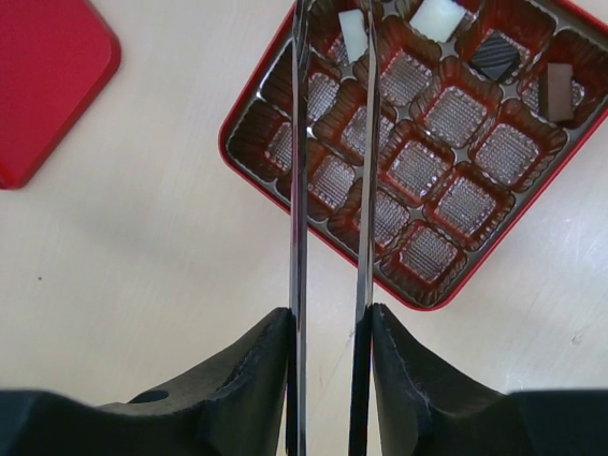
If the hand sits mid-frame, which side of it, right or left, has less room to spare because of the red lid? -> Left
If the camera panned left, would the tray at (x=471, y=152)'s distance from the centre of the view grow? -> Yes
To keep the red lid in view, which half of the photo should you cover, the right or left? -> Right
